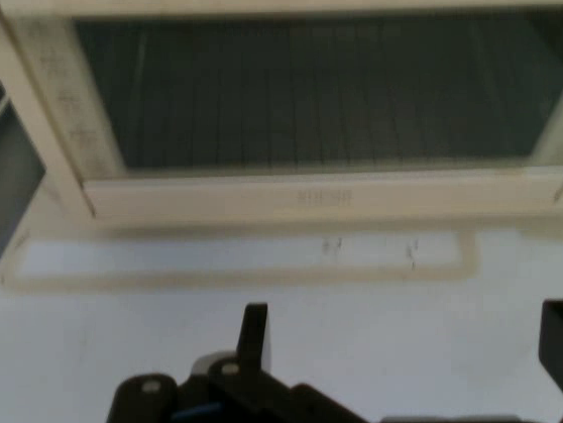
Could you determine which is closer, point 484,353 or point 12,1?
point 12,1

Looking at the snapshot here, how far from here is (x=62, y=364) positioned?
1.598ft

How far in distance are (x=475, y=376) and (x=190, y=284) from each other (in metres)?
0.243

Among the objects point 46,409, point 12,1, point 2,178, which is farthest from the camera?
point 2,178

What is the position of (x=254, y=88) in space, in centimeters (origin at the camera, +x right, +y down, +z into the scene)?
(-1.9, -8.9, 44.0)

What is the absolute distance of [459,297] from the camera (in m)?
0.511

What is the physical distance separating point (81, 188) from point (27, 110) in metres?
0.080

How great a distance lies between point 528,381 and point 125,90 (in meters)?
0.369

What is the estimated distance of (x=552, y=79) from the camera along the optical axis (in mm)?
431

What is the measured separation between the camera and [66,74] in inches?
15.79

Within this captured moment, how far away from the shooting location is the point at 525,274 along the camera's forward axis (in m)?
0.522

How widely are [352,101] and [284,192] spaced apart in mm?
87

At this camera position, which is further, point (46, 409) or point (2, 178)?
point (2, 178)

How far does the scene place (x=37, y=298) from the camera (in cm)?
52.1

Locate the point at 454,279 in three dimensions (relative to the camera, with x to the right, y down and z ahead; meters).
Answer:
(0.148, 0.058, 0.521)

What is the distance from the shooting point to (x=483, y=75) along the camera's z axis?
433 millimetres

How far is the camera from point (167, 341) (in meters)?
0.495

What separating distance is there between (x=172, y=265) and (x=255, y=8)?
0.260 metres

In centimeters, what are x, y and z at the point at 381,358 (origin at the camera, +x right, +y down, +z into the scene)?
(7.9, 11.7, 48.2)

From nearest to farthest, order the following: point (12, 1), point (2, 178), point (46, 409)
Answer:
1. point (12, 1)
2. point (46, 409)
3. point (2, 178)

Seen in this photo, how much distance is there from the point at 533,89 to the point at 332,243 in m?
0.207

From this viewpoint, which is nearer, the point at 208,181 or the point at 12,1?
the point at 12,1

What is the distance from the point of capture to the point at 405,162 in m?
0.476
